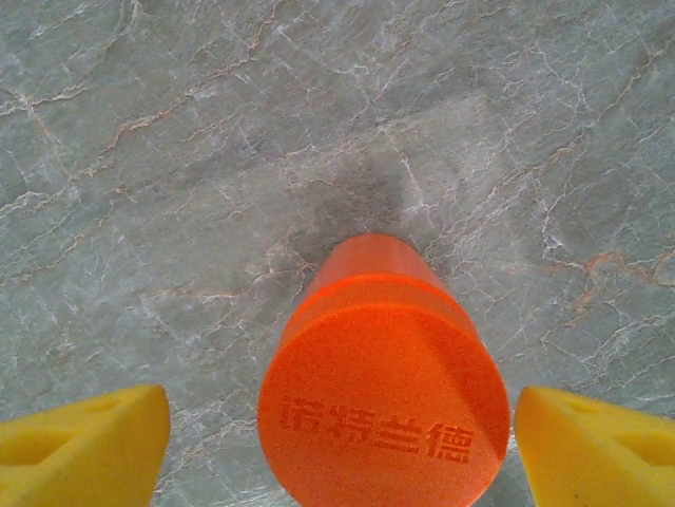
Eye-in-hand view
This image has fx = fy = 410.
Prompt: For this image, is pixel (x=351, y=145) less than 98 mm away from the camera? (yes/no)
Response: no

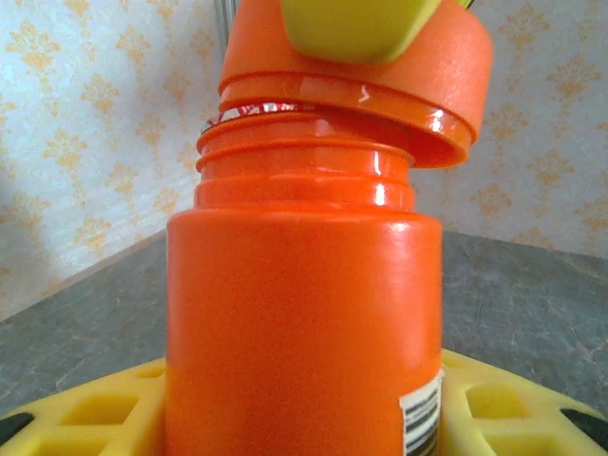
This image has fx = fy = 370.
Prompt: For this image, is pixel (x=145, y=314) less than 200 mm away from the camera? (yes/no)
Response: no

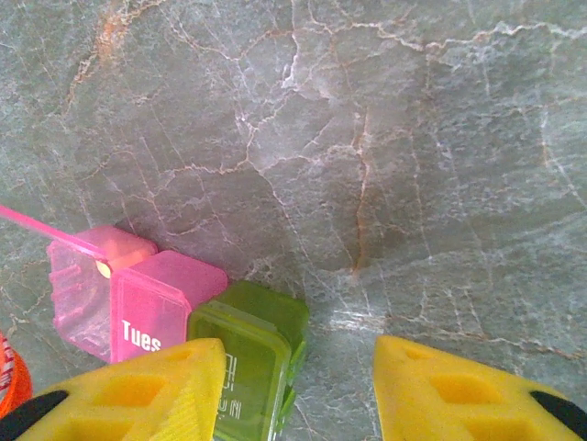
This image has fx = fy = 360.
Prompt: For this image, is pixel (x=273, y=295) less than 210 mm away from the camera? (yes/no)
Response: yes

